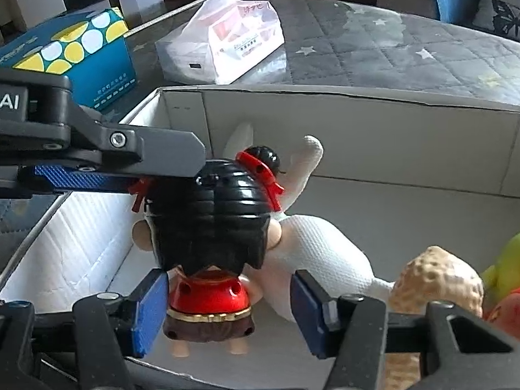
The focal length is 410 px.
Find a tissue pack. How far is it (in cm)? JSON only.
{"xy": [223, 38], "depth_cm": 39.5}
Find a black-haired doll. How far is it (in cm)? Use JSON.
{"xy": [209, 233], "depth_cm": 14.8}
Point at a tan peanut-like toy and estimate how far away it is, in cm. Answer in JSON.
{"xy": [437, 283], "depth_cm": 14.1}
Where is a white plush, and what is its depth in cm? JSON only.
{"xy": [325, 244], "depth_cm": 17.8}
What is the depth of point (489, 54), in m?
0.38
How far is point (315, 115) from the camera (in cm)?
25.1
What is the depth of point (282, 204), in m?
0.21
